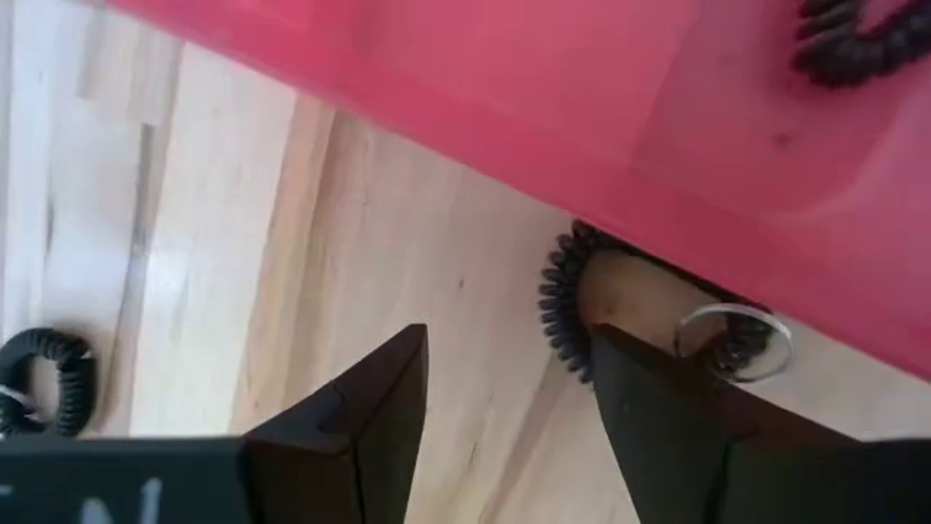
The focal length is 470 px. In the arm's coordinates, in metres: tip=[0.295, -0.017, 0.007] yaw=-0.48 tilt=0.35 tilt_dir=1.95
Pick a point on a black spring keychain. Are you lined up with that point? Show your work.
Black spring keychain: pixel (570, 297)
Spot straight below the gripper: (522, 335)
Offset right in the picture ~ 0.013 m
Offset up in the picture ~ 0.011 m
Picture right, in the arm's axes = (cos(yaw), sin(yaw)) = (cos(-0.48), sin(-0.48)) = (0.887, -0.462)
Picture up, in the arm's axes = (-sin(yaw), cos(yaw)) = (0.462, 0.887)
Move = offset right * picture right + offset up * picture up = 0.013 * (0.887, -0.462) + 0.011 * (0.462, 0.887) = (0.017, 0.004) m
Goal = tip + move = (0.295, -0.017) + (0.017, 0.004) = (0.312, -0.013) m
Distance to move = sqrt(0.017**2 + 0.004**2) = 0.017 m
Lined up (within 0.02 m)? 0.017 < 0.02, so yes
